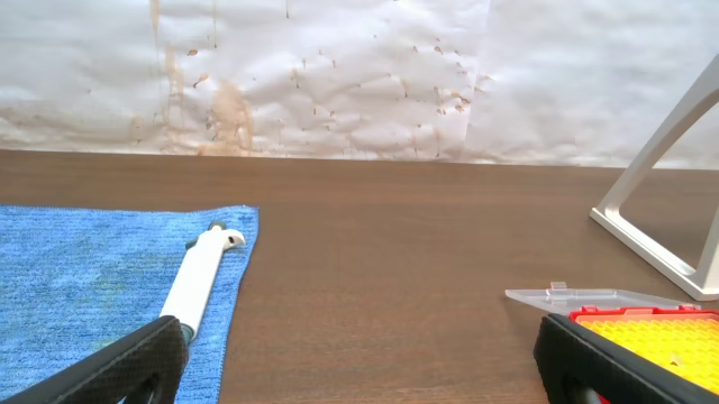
Operator: How far away is the blue cloth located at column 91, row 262 from the hand's fingertips? Reply in plain English.
Robot: The gap from the gripper tips to the blue cloth is around 0.363 m.
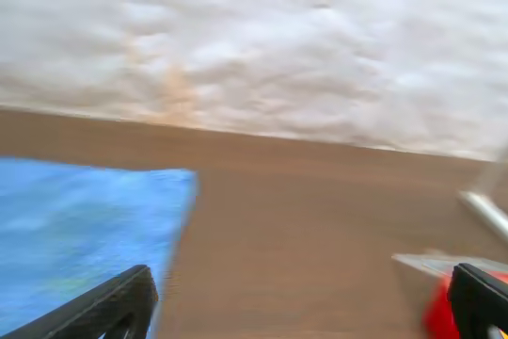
Operator: How far away is the blue cloth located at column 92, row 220 from the hand's fingertips? Reply in plain English.
Robot: The gap from the gripper tips to the blue cloth is around 0.326 m.
